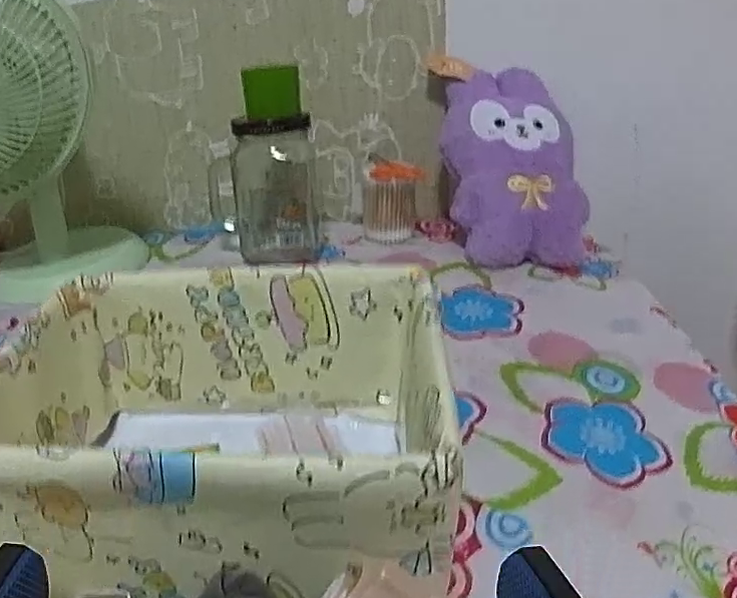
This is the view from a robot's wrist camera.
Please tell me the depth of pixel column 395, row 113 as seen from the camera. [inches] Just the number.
25.8
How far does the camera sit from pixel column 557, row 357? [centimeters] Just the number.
42.1
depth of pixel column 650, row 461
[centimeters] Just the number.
31.8
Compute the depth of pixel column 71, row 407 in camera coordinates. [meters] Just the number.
0.288
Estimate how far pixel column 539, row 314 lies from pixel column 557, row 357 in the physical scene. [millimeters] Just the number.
68
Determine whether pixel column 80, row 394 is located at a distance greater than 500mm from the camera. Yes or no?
No
